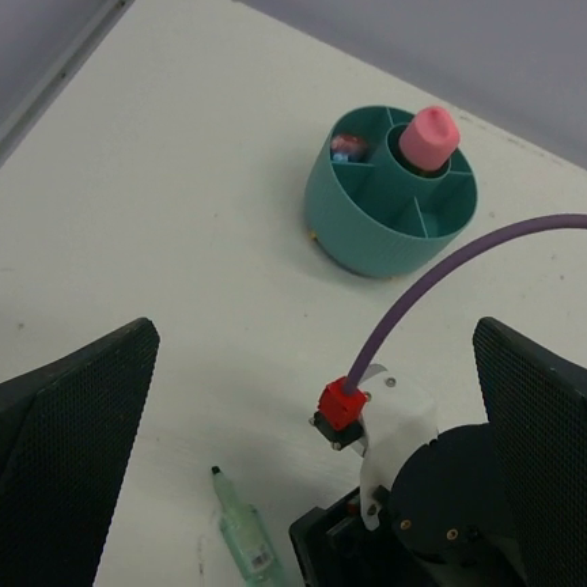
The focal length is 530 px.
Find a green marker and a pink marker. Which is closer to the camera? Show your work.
Green marker: pixel (243, 533), depth ≈ 36.3 cm
Pink marker: pixel (431, 137), depth ≈ 41.6 cm
Compare the depths: 36.3 < 41.6
Closer: green marker
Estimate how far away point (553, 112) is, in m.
0.719
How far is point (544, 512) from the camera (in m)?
0.105
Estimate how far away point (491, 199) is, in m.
0.642
